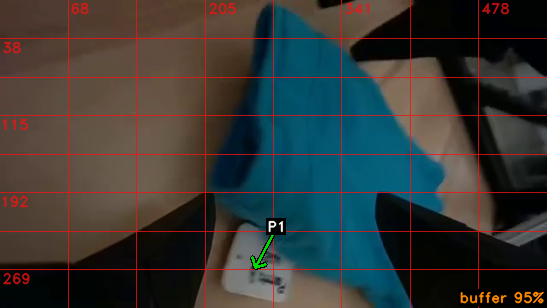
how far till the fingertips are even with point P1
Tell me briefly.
About 3 centimeters, forward only.
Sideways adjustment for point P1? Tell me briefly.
That's 2 centimeters to the left.
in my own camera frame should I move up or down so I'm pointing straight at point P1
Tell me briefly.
Head down to aim at point P1.
